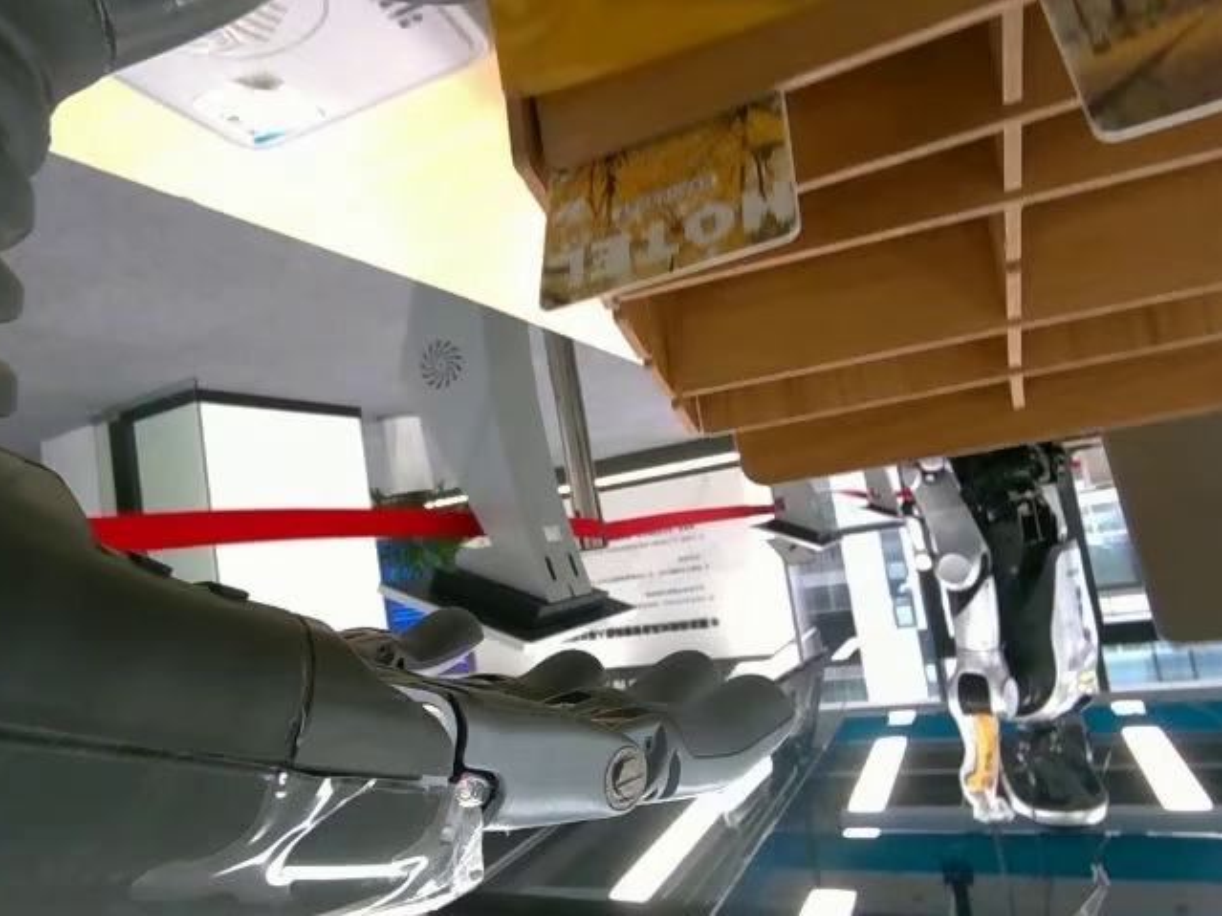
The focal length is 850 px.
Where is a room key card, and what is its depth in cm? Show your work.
Location: (668, 199)
Opposite edges: (544, 242), (792, 165)
Apparent size = √((792 - 544)² + (242 - 165)²) = 260 px
Physical size ≈ 5.5 cm
Depth = focal length · physical size / apparent size = 850 · 5.5 / 260 = 18.0 cm
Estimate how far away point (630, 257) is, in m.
0.17
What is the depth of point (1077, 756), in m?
2.08
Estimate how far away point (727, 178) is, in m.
0.17
